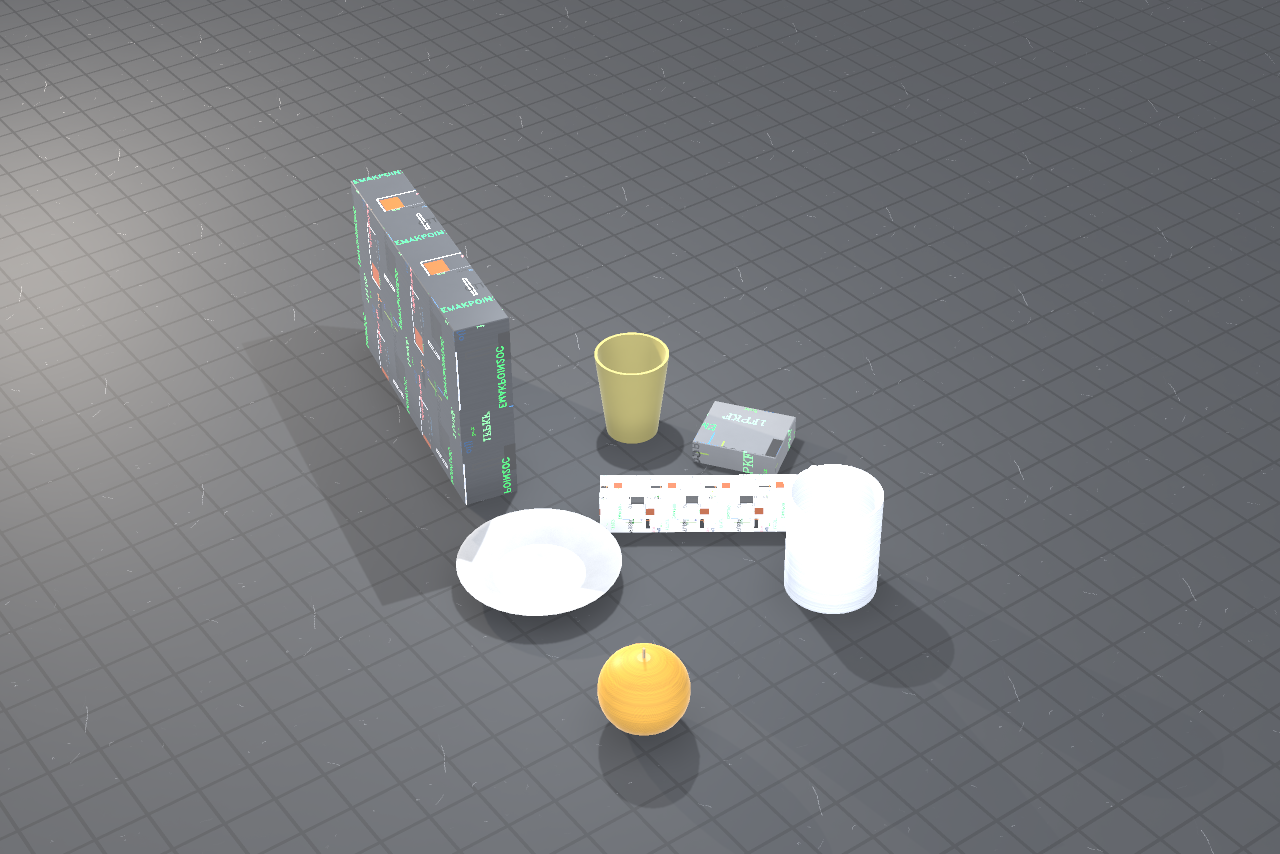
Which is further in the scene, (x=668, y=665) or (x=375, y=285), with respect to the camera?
(x=375, y=285)

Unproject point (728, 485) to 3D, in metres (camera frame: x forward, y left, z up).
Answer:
(2.076, -0.086, -0.057)

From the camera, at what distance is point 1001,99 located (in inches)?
109.74

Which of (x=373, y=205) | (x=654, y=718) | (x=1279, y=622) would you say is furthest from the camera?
(x=373, y=205)

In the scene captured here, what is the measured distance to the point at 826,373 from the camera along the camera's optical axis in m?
2.291

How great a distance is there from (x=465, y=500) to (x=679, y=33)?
1065 millimetres

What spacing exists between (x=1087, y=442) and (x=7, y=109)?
4.843ft

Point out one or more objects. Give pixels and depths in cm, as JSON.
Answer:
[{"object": "plate", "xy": [539, 562], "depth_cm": 203.5}]

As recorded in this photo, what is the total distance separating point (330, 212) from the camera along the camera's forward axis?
2.565 metres

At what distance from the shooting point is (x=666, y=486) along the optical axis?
207.5 cm

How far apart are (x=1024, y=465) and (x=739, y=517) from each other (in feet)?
1.024

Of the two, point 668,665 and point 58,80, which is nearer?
point 668,665

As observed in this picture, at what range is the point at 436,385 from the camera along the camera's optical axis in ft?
6.882

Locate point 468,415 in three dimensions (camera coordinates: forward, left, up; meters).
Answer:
(2.050, 0.165, 0.011)

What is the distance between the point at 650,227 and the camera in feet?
8.314

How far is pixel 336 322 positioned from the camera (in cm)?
237.4

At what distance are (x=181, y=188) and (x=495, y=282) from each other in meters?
0.451

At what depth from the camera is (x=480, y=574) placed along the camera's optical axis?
6.601 ft
